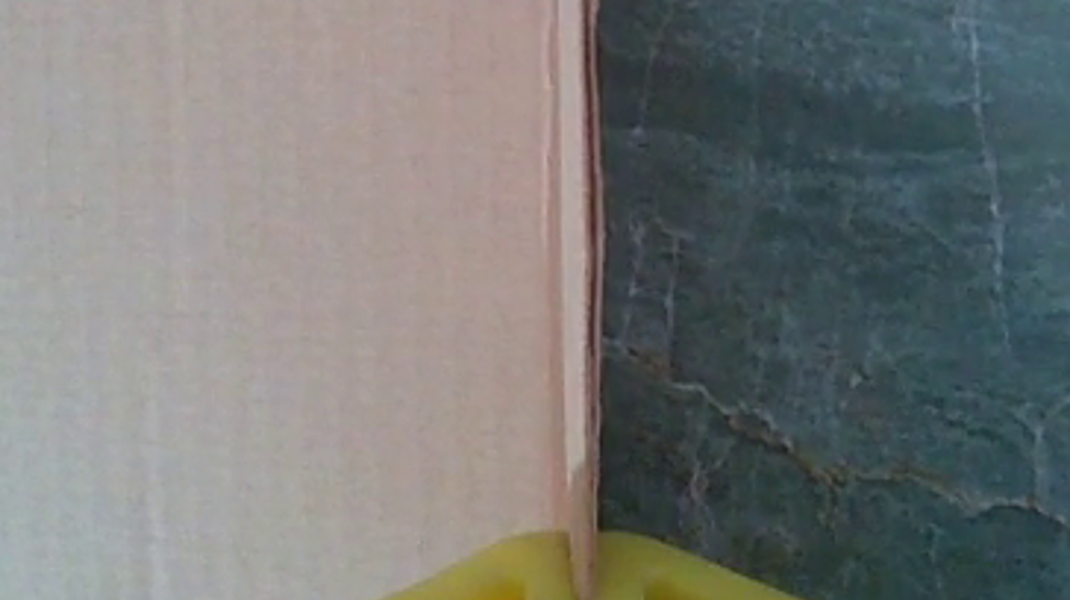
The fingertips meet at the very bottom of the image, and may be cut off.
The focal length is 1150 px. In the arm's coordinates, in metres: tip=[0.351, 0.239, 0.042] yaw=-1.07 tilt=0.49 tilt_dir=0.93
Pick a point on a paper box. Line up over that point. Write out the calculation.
Paper box: pixel (166, 110)
Spot straight below the gripper: (646, 502)
Offset right in the image ~ -0.051 m
Offset up in the image ~ 0.040 m
Image right, in the arm's axes = (cos(yaw), sin(yaw)) = (cos(-1.07), sin(-1.07)) = (0.480, -0.877)
Image up, in the arm's axes = (-sin(yaw), cos(yaw)) = (0.877, 0.480)
Move = offset right * image right + offset up * image up = -0.051 * (0.480, -0.877) + 0.040 * (0.877, 0.480) = (0.011, 0.064) m
Target = tip + move = (0.351, 0.239) + (0.011, 0.064) = (0.362, 0.303) m
Distance to move = sqrt(0.011**2 + 0.064**2) = 0.065 m
Lined up to begin with (within 0.02 m)? 0.065 >= 0.02, so no
